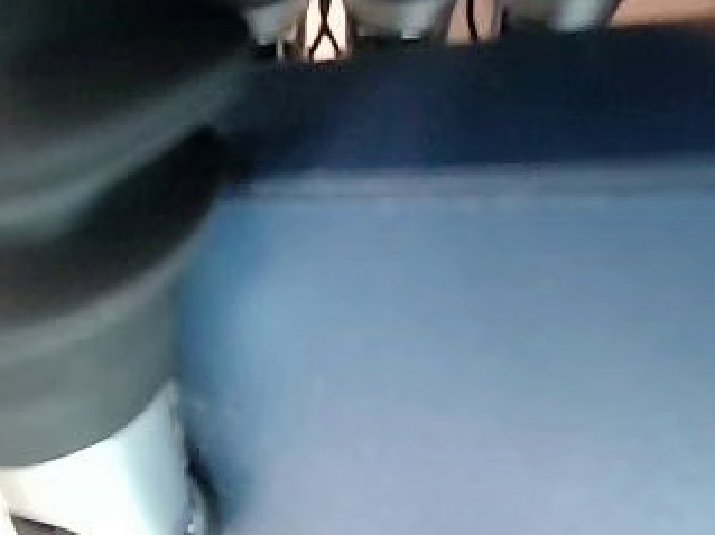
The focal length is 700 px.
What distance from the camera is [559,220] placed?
58mm

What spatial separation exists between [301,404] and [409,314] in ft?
0.05

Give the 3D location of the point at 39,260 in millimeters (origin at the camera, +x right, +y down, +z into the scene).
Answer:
(-28, -1, 60)

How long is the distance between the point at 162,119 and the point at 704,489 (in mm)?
59

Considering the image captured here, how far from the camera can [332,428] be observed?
76 mm

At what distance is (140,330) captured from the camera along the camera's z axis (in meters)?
0.07

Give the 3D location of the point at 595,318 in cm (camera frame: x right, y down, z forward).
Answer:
(2.1, 0.5, 6.7)

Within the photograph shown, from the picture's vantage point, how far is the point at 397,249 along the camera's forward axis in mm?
67

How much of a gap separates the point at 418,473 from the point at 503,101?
0.04 meters

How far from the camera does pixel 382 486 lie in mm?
76

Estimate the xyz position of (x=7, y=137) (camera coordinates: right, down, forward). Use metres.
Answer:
(-0.027, -0.010, 0.054)

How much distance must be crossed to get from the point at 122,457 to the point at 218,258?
27 mm

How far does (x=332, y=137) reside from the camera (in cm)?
7.1

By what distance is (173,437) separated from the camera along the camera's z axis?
0.08m

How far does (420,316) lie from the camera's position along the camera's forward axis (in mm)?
72

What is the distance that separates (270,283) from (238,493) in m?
0.03

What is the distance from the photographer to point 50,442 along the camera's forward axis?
0.07 m

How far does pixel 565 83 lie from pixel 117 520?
67mm
